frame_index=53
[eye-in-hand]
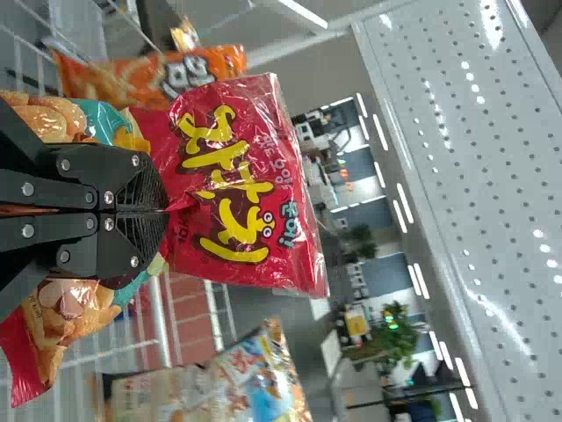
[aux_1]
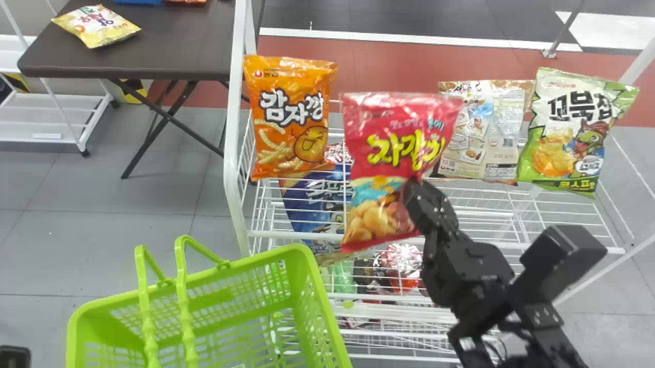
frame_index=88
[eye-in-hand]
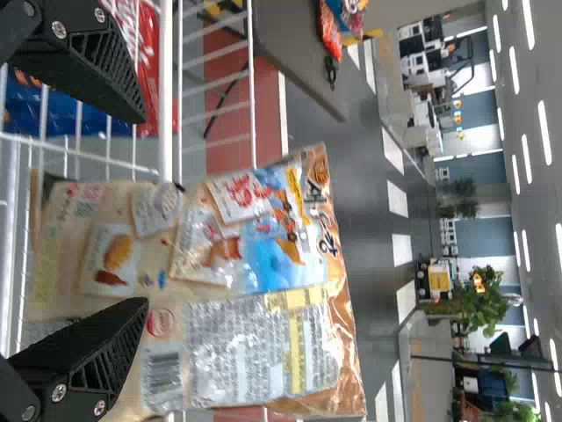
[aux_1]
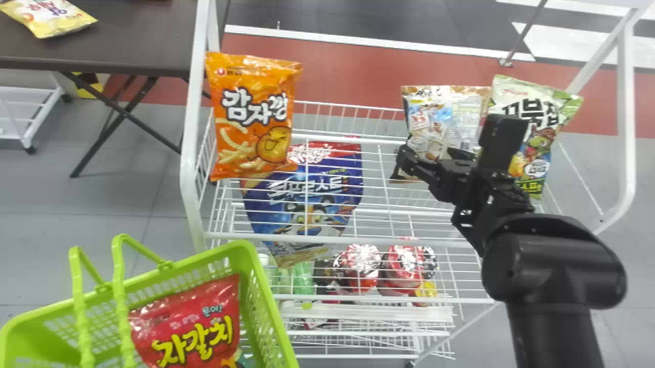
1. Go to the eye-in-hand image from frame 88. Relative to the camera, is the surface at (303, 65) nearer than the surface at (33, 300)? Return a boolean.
false
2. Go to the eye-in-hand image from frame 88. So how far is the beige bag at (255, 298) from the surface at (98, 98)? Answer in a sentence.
A straight line from the beige bag at (255, 298) to the surface at (98, 98) would be 123 millimetres long.
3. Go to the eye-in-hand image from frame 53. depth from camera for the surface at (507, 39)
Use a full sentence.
The distance from the camera to the surface at (507, 39) comes out to 378 millimetres.
